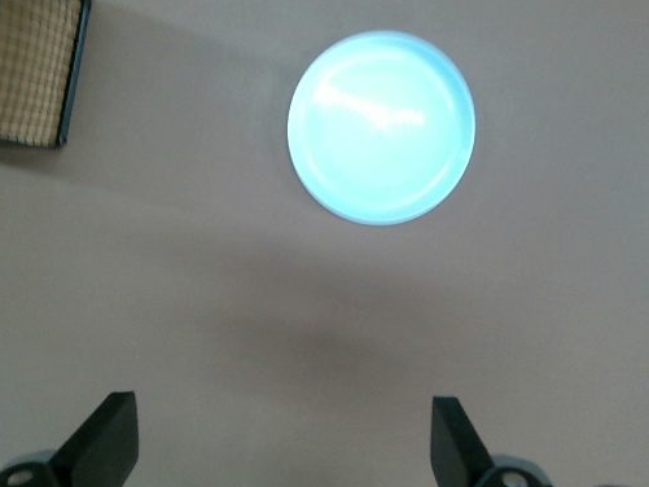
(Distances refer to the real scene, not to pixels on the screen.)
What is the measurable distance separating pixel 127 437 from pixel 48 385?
49.9cm

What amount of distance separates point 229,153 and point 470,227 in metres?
0.26

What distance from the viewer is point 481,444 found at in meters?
0.12

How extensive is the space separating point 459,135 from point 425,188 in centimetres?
6.2

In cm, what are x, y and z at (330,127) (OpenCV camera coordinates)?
(0.6, -11.8, 50.5)

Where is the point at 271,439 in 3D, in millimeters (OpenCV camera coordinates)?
(-60, 221, 570)

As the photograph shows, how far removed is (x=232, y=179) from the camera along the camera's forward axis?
1.707 ft

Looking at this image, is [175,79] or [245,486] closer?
[175,79]

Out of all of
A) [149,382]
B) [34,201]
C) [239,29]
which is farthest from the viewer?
[149,382]

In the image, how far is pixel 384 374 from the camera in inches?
21.86

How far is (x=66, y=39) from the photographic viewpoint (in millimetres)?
474

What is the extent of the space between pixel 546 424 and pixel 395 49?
0.44m

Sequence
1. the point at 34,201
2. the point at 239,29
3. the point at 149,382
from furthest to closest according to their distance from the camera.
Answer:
the point at 149,382 → the point at 34,201 → the point at 239,29

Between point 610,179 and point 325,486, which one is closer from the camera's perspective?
point 610,179

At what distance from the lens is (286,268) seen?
53.6 centimetres

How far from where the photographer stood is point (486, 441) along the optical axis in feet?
1.86

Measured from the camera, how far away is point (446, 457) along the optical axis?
13.2 centimetres

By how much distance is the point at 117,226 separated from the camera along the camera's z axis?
20.86 inches

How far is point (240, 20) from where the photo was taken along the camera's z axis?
492mm

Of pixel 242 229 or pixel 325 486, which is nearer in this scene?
pixel 242 229

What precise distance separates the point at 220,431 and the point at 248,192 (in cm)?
27.3

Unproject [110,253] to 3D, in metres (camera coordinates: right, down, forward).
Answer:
(-0.229, 0.010, 0.535)

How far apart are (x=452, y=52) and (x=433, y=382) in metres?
0.35
